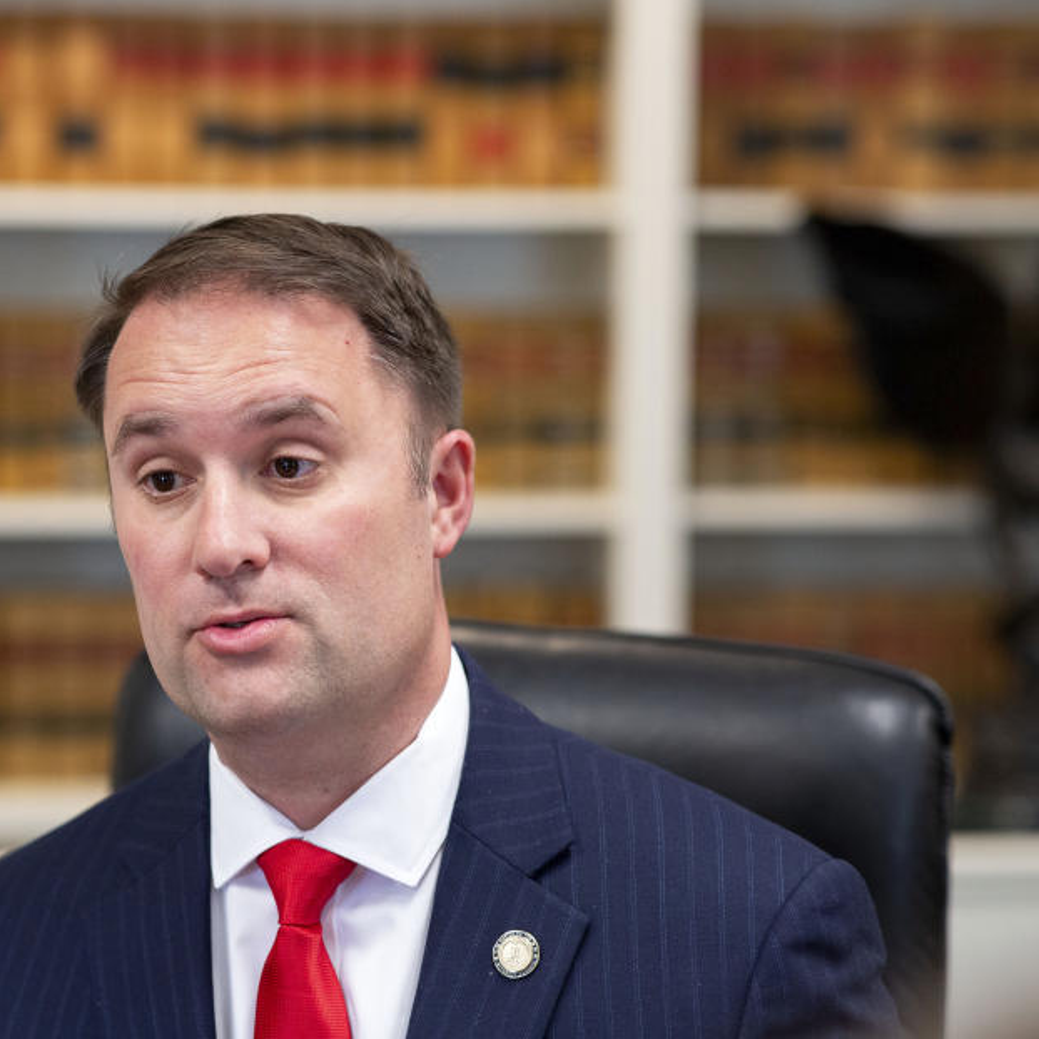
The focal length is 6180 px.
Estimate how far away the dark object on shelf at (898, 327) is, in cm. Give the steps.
Edge pixels: (875, 222), (972, 448)
Physical size ≈ 18.5 cm
Apparent size = √((972 - 875)² + (448 - 222)²) = 246 px
Depth = focal length × physical size / apparent size = 6180 × 18.5 / 246 = 464.8 cm
